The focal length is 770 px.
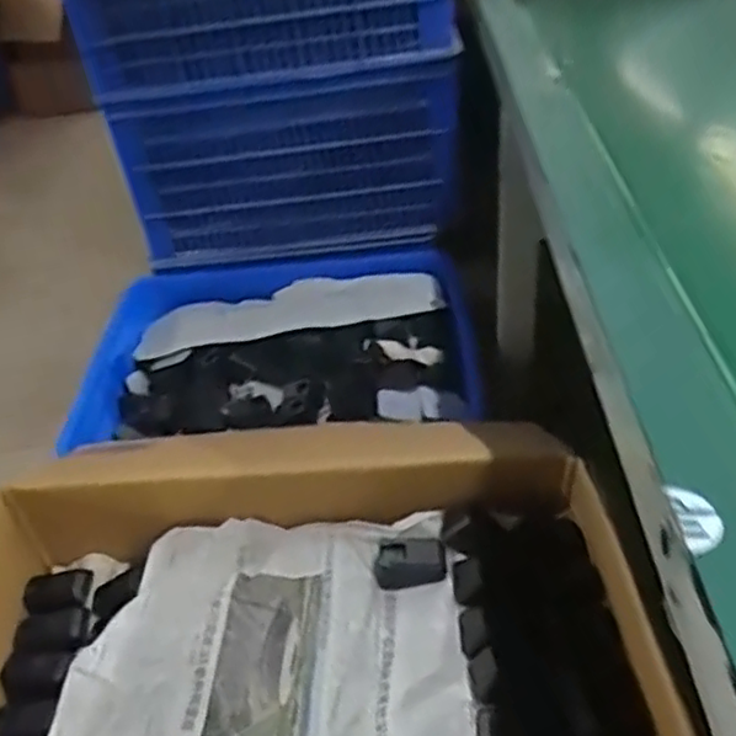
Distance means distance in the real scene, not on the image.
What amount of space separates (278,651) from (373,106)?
84.4 centimetres

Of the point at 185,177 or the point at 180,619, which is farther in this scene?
the point at 185,177

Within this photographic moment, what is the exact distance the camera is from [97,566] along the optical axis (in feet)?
2.68

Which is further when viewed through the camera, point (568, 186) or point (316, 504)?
point (316, 504)

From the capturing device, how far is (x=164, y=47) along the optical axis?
1123 mm

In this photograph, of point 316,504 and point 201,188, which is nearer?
point 316,504

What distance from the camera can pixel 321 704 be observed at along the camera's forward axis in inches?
25.94

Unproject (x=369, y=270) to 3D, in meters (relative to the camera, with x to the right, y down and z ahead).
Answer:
(0.003, -0.176, 1.373)

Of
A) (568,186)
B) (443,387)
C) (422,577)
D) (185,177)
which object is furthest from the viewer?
(185,177)

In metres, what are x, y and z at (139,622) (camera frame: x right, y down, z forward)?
(-0.213, 0.237, 0.713)

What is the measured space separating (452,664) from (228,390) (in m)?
0.63

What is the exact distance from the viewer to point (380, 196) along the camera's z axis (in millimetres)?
1303

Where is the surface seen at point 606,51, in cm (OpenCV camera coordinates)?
(42.9, -57.1, 137.9)

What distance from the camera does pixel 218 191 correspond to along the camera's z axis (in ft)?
4.24

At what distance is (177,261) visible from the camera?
1373 millimetres

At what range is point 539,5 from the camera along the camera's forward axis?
1.22 m

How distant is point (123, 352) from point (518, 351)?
63.9 centimetres

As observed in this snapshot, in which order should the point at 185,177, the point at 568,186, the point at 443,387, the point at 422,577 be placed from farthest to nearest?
the point at 185,177 > the point at 443,387 > the point at 422,577 > the point at 568,186

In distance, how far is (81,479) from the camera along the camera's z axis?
2.589ft

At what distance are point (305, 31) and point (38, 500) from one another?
75.4 centimetres

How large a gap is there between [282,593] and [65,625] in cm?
22.5

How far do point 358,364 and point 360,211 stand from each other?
0.31 m

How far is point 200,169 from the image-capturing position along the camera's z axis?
1271 mm
